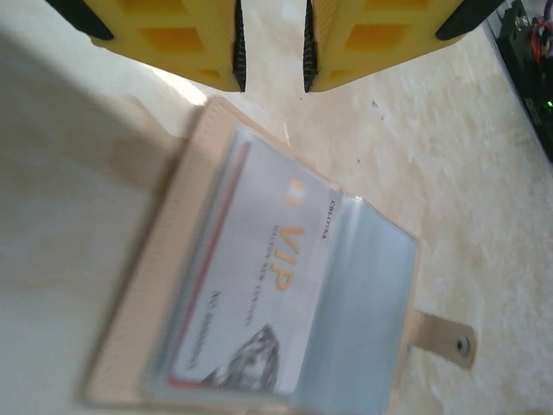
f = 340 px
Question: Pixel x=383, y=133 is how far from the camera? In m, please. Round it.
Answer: 0.20 meters.

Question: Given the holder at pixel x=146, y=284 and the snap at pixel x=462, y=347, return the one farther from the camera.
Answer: The snap.

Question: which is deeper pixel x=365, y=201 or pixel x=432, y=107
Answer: Pixel x=432, y=107.

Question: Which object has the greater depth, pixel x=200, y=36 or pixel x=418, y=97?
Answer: Pixel x=418, y=97.

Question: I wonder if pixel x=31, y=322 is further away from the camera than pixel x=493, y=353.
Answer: No.

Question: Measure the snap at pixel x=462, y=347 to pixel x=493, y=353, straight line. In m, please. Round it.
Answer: 0.15 meters.

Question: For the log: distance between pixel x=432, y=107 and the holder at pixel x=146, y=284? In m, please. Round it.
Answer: 0.22 meters.

